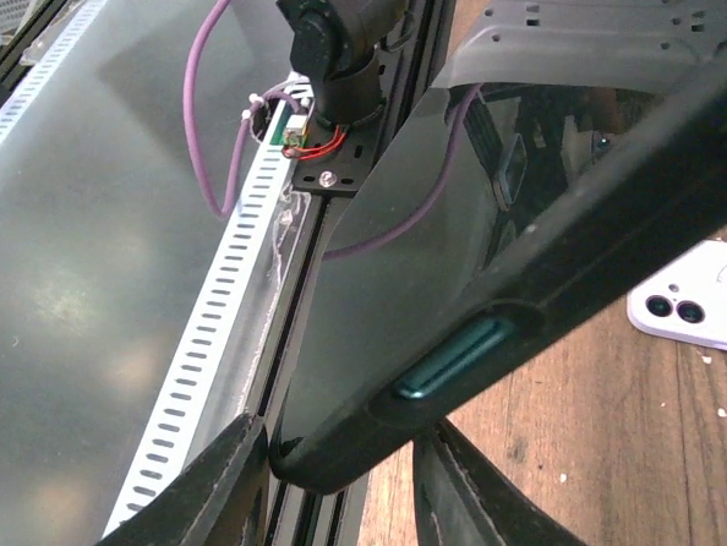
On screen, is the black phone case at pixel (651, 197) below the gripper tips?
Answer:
No
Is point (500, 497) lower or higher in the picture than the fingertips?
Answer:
Lower
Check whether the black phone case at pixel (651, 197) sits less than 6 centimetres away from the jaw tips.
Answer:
No
